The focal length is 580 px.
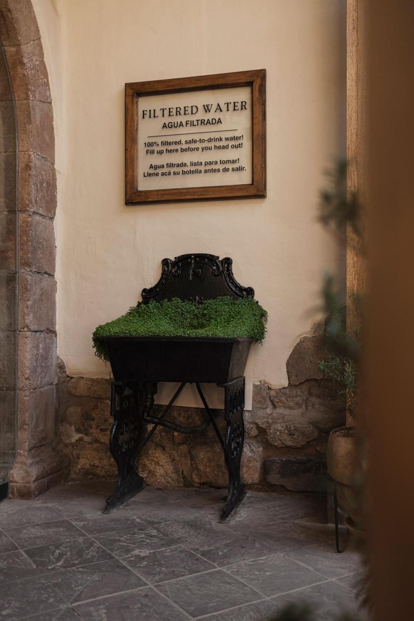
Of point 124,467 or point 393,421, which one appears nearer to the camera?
point 393,421

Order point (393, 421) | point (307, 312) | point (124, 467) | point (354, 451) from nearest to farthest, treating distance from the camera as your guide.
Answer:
point (393, 421), point (354, 451), point (307, 312), point (124, 467)

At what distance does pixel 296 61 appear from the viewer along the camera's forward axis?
9.98ft

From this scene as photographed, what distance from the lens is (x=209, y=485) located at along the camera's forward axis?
3.11 meters

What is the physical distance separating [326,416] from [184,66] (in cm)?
206

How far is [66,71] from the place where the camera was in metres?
3.41

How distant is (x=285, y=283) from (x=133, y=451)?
1201 mm

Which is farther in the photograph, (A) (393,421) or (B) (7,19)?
(B) (7,19)

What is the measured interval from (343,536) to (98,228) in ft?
6.84

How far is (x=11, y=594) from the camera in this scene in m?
1.91

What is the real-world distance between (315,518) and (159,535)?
0.73 m

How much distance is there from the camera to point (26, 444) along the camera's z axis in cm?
304

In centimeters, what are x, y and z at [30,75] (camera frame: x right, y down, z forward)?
(-95, -127, 310)

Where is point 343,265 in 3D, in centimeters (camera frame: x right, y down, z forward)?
(69, -23, 292)

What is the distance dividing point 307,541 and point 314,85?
2.23 metres

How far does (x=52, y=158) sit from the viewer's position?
3.32 metres

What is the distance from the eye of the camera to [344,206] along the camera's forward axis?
0.36m

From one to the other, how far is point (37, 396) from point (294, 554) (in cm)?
161

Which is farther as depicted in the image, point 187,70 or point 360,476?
point 187,70

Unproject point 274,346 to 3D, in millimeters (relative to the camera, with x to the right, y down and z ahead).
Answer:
(357, 194, 3061)

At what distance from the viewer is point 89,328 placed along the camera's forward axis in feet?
11.0

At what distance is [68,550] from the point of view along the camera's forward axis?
228cm

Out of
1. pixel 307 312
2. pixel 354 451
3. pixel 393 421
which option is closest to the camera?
pixel 393 421
